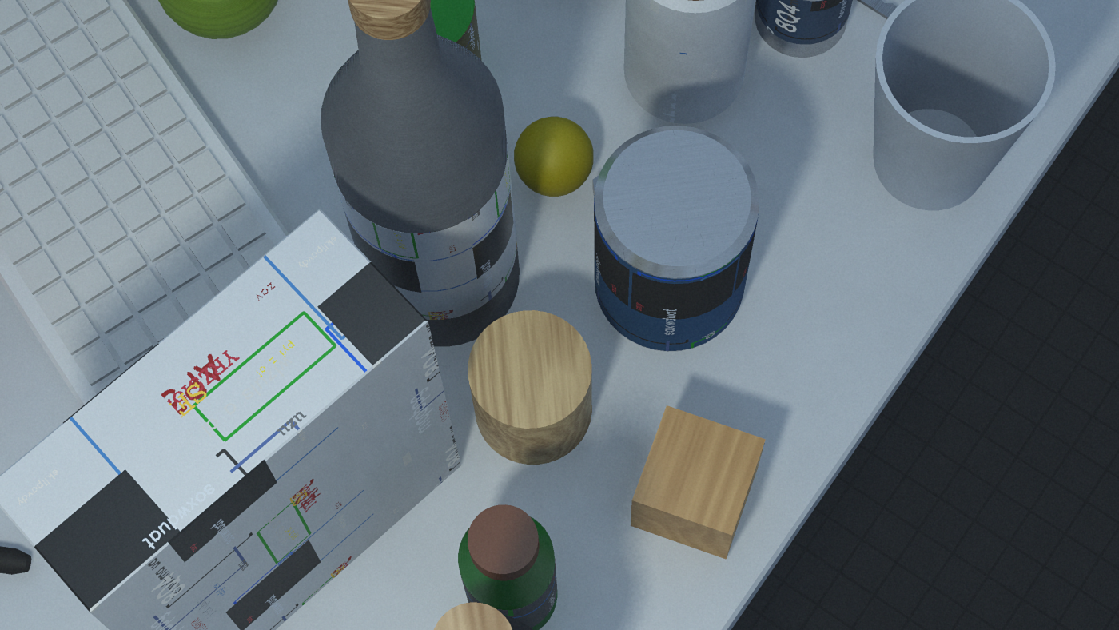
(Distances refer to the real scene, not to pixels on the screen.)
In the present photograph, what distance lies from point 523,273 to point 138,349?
19.2 cm

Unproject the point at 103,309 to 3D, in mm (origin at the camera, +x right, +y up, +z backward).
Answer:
(-222, 3, -1026)

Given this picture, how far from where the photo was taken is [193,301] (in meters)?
1.027

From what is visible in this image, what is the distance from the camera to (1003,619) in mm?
1917

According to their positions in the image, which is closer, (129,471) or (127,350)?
(129,471)

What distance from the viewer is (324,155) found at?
42.14 inches

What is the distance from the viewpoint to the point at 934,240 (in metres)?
1.049

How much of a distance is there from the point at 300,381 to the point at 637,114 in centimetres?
32.7

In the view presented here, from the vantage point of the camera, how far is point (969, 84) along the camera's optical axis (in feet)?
3.410

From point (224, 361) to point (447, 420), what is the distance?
15.2 cm

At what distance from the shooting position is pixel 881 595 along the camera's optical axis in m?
1.926

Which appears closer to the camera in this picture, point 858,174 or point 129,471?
point 129,471

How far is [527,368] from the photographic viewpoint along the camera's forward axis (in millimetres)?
966

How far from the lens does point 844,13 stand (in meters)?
1.057

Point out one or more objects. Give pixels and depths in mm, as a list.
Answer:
- cylinder (531, 386): 963 mm
- block (696, 481): 960 mm

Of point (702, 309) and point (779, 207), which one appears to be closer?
point (702, 309)

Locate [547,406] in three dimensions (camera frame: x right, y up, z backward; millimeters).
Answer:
(-5, -42, -960)

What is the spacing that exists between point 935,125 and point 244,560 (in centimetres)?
42.3
